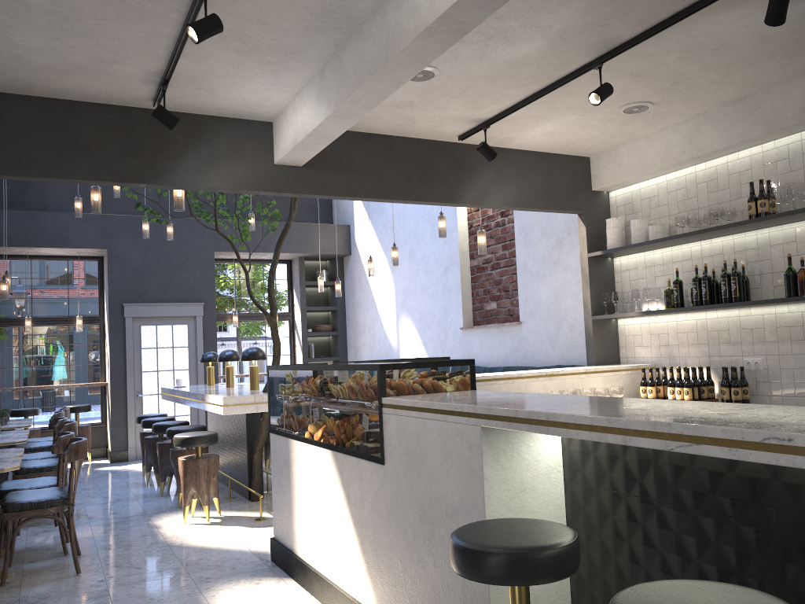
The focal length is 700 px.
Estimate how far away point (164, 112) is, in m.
4.044
